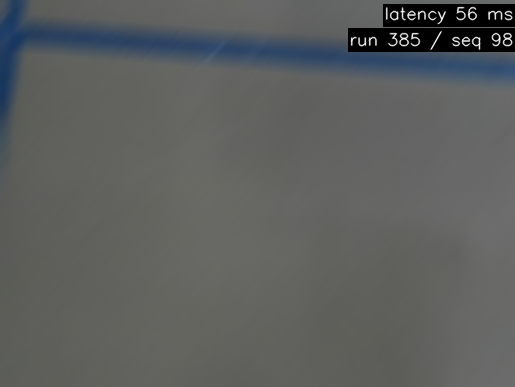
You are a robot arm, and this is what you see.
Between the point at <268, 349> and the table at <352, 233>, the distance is 0.07 m.
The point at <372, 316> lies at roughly 0.31 m from the camera.
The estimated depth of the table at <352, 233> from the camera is 0.31 m.
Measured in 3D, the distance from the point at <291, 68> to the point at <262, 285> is 0.11 m.
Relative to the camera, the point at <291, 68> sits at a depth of 0.32 m.
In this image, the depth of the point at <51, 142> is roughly 0.34 m.
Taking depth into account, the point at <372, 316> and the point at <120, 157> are 0.15 m apart.
